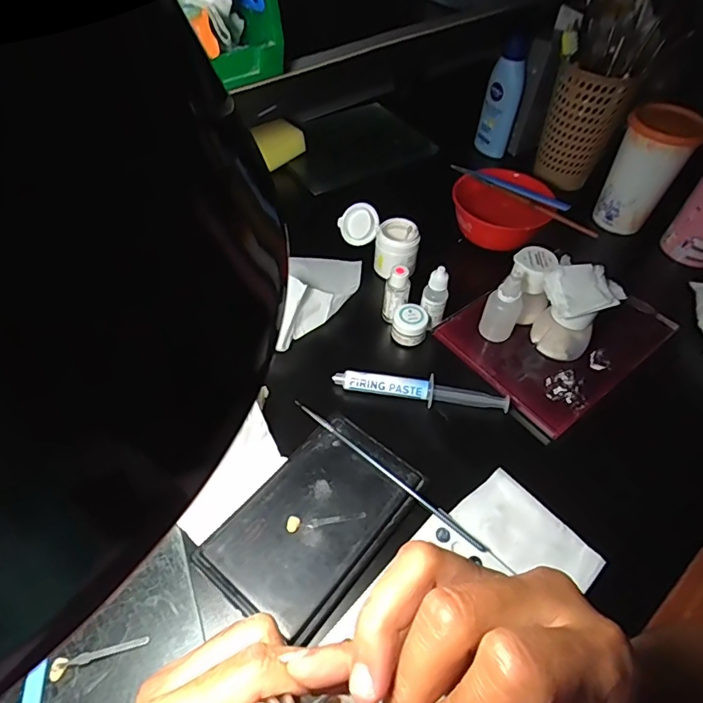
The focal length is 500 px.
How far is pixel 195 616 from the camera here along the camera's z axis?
1.061 feet

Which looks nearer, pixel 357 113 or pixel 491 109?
pixel 491 109

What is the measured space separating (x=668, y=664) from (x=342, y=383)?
11.06 inches

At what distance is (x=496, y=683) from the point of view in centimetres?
14.4

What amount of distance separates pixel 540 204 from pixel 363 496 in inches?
14.33

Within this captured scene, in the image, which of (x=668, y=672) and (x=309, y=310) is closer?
(x=668, y=672)

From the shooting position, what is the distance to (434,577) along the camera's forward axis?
180mm

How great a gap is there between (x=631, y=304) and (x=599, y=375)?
10.1 centimetres

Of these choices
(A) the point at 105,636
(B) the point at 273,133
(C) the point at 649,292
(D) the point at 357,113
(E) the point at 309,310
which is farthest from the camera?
(D) the point at 357,113

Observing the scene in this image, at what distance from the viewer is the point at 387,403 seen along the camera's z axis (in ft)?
1.41

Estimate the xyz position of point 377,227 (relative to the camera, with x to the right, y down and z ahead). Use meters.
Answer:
(0.027, -0.126, 0.509)

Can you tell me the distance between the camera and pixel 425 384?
1.402ft

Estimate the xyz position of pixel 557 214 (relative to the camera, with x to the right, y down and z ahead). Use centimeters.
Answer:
(21.4, -14.2, 51.9)

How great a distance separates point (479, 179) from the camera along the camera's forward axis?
22.15 inches

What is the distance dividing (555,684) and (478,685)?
0.071 feet

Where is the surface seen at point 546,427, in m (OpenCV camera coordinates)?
(0.162, 0.063, 0.415)

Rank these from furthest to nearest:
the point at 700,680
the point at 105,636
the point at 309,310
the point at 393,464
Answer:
the point at 309,310 > the point at 393,464 > the point at 105,636 > the point at 700,680

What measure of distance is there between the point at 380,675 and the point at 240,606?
0.19 meters

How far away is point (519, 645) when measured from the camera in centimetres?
14.7

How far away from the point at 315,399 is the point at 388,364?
10.5 centimetres

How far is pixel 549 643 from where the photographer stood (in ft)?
0.49

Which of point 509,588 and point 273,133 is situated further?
point 273,133

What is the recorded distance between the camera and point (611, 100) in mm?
542
